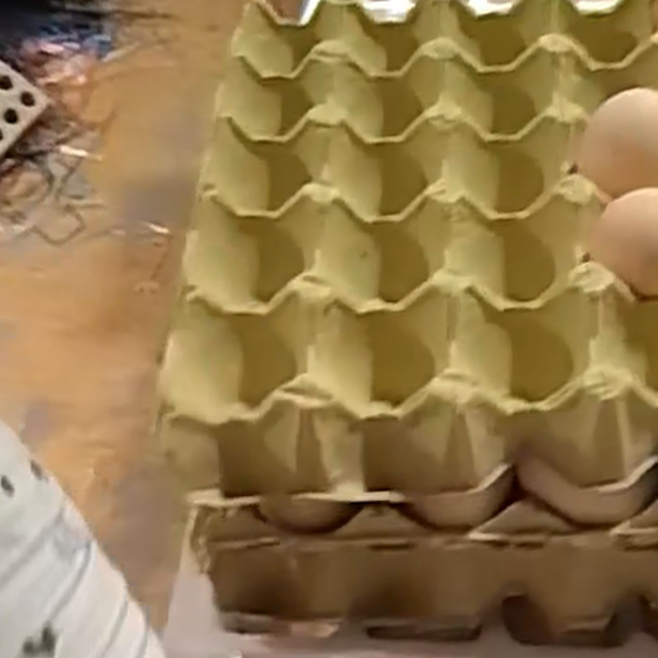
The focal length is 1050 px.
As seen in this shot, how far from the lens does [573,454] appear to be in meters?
0.341

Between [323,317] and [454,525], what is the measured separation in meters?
0.086

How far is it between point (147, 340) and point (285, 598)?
4.883ft

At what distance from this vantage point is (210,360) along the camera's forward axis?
0.385 m

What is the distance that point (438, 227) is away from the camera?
0.407m

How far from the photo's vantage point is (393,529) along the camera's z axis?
0.358m

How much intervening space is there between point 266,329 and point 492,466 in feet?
0.320

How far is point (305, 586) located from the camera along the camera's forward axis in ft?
1.375

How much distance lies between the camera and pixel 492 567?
0.406 metres

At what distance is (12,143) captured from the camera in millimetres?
2281

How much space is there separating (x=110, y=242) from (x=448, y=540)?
1.875m

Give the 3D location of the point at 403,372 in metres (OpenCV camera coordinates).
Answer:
(0.028, 0.016, 0.380)

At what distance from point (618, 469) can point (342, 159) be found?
0.188 metres

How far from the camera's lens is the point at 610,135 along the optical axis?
424 millimetres

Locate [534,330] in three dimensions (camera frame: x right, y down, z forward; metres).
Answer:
(0.075, 0.001, 0.378)

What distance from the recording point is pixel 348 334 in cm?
38.3

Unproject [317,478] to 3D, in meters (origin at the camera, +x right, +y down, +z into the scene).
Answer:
(-0.004, 0.049, 0.345)

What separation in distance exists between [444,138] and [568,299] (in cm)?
10.7
